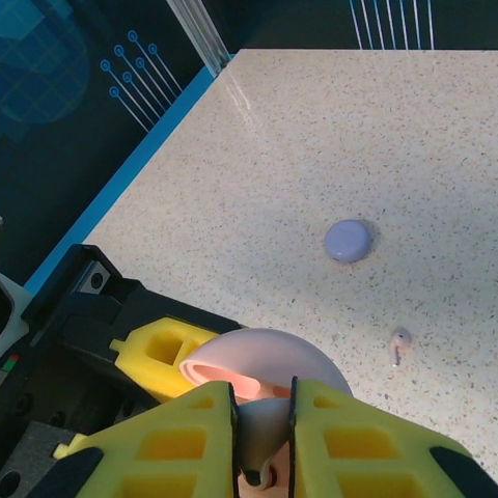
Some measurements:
**For a time-of-flight sensor at the lens, would the small loose earbud seen at (x=399, y=347) or the pale pink earbud seen at (x=257, y=427) return its echo earlier? Answer the pale pink earbud seen at (x=257, y=427) or the small loose earbud seen at (x=399, y=347).**
the pale pink earbud

**If both were identical tools, which would look larger to this wrist camera, the pale pink earbud seen at (x=257, y=427) or the small loose earbud seen at (x=399, y=347)?**
the pale pink earbud

**If image x increased to the left instead, would the x of the small loose earbud seen at (x=399, y=347) minus the x of the pale pink earbud seen at (x=257, y=427) be positive or negative?**
negative

**Suppose the camera faces due south. Is the pale pink earbud seen at (x=257, y=427) on the west or east side of the small loose earbud seen at (x=399, y=347)?**
east

